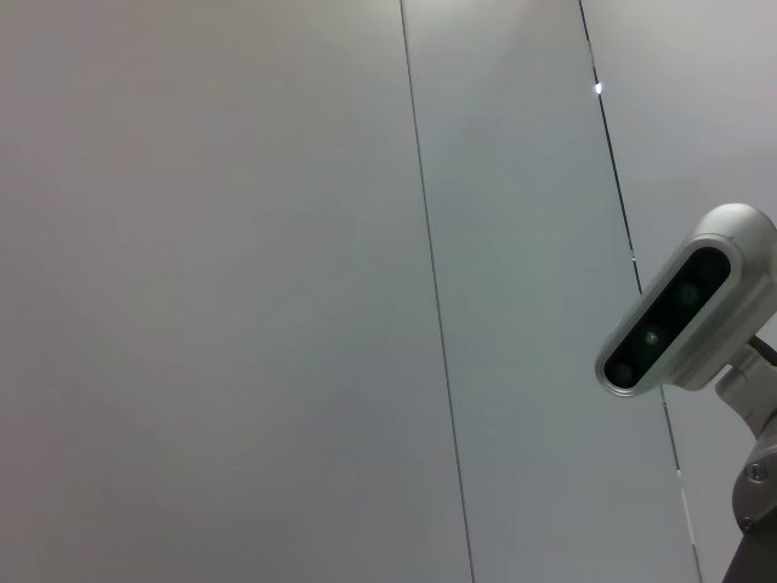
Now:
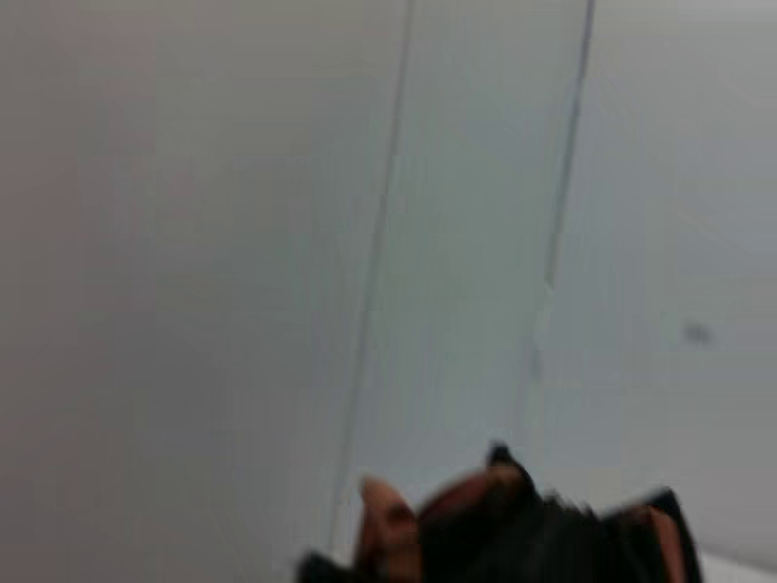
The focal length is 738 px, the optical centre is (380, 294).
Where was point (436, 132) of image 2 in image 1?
[490, 329]
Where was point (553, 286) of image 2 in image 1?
[679, 460]
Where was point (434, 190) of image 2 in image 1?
[504, 386]
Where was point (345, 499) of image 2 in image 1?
out of view
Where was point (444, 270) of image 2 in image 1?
[543, 469]
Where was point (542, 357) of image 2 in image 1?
[696, 546]
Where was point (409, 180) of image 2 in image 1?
[474, 382]
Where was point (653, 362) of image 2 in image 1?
out of view
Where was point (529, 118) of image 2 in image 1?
[588, 293]
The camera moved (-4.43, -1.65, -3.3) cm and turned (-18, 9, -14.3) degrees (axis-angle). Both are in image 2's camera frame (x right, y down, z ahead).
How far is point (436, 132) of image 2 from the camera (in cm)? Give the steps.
In image 1: (490, 329)
Lens distortion: small
With the camera's turn undone = (490, 329) rotated by (18, -9, 14.3) degrees = (392, 108)
Parallax in x = 392 − 436 = -44 px
Pixels from centre = 392 − 380 = 12 px
Depth = (focal length × move right − pixels from centre × move ahead) / parallax = (738 × (-4.43) − 12 × (-3.3)) / (-44) = (-3269.34 − (-39.6)) / (-44) = -3229.74 / (-44) = 73.4 cm
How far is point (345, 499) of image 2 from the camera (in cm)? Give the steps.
In image 1: out of view, so can't triangulate
Estimated depth ≈ 72.7 cm
